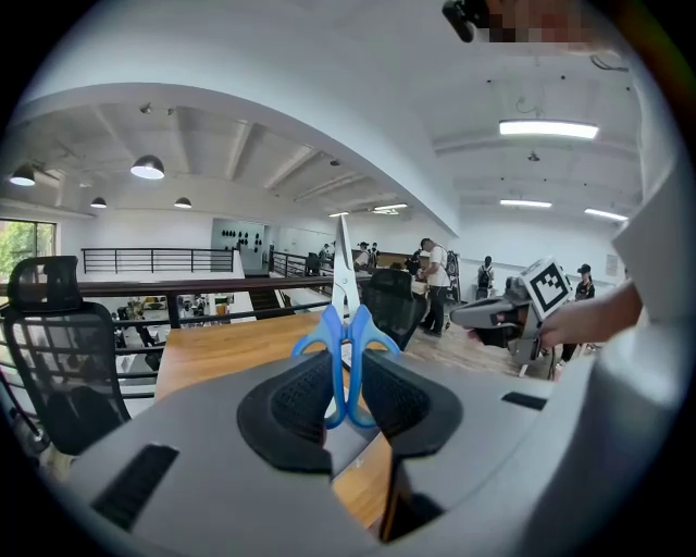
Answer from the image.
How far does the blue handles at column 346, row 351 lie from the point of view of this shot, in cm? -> 73 cm
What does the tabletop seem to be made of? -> The tabletop looks like it is made of wood.
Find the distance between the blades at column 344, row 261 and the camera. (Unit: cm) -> 13 cm
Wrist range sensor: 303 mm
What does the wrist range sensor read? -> The wrist range sensor reads 303 mm.
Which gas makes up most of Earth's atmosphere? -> Nitrogen
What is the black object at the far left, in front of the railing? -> It is an office chair with a mesh back and a headrest.
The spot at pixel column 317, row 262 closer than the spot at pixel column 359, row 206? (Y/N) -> Y
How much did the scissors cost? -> The photo can't show what the scissors cost.
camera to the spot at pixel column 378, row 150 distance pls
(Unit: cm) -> 158 cm
